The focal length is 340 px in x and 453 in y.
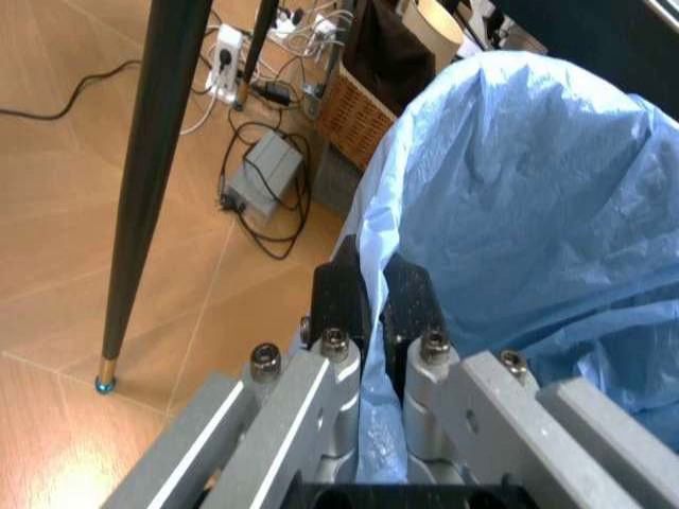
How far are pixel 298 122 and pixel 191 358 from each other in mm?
791

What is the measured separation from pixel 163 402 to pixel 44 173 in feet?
1.684

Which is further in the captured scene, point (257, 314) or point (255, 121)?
point (255, 121)

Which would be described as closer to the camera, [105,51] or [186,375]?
[186,375]

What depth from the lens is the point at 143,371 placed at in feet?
2.358

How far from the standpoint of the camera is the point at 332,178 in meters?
1.140

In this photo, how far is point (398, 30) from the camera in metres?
1.245

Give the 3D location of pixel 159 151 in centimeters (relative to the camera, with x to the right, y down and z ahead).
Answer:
(-20.1, -8.8, 38.5)

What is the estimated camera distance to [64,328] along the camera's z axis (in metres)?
0.689

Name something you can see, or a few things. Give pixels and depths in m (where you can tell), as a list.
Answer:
- bin (529, 191)
- black table leg (149, 180): 0.404 m
- power brick (260, 170): 1.043 m

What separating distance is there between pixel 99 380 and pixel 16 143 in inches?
20.01

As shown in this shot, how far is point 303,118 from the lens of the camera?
1327 mm

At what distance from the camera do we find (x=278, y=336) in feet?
2.906

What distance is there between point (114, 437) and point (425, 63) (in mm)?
1275

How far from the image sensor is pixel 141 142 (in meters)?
0.378

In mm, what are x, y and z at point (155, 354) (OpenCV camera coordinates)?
(-397, 163, 742)

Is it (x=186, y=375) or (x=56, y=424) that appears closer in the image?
(x=56, y=424)

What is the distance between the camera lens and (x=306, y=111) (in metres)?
1.342
